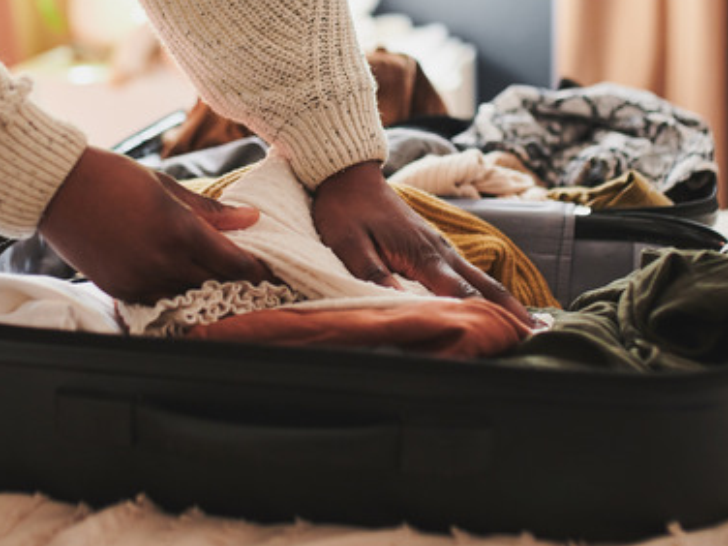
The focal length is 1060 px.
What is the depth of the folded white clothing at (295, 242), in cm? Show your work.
Opposite edges: (128, 332), (430, 291)
True span ≈ 20.0 cm
Apparent span = √((430 − 128)² + (332 − 291)²) = 305 px
Depth = focal length × true span ÷ apparent span = 1060 × 20.0 ÷ 305 = 69.5 cm
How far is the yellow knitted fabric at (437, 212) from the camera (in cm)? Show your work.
Opposite edges: (199, 180), (558, 306)
True span ≈ 31.6 cm
Apparent span = √((558 − 199)² + (306 − 180)²) = 380 px
Depth = focal length × true span ÷ apparent span = 1060 × 31.6 ÷ 380 = 88.1 cm
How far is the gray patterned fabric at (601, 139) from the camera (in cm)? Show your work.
Opposite edges: (452, 139), (714, 154)
True span ≈ 29.6 cm
Apparent span = √((714 − 452)² + (154 − 139)²) = 262 px
Depth = focal length × true span ÷ apparent span = 1060 × 29.6 ÷ 262 = 119.8 cm
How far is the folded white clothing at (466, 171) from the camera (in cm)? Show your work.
Opposite edges: (389, 177), (533, 177)
True span ≈ 14.1 cm
Apparent span = 533 − 389 = 144 px
Depth = focal length × true span ÷ apparent span = 1060 × 14.1 ÷ 144 = 103.8 cm
